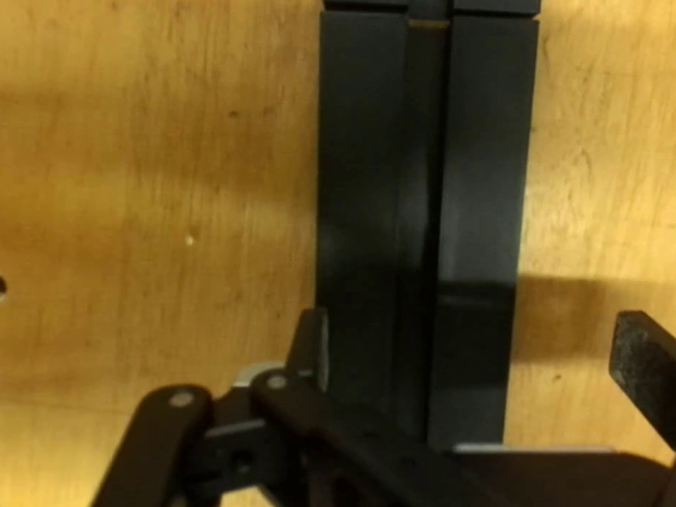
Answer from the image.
please estimate depth for the spot at pixel 212,360
Answer in inches. A rough figure will do. Number only. Answer: 7
distance from the spot at pixel 620,392 to the spot at pixel 30,224, in inches? A rough figure will do. Number only. Answer: 8
How much is the distance from the spot at pixel 212,360 to the spot at pixel 60,299, in inches? A rough figure will do. Number only. Answer: 2
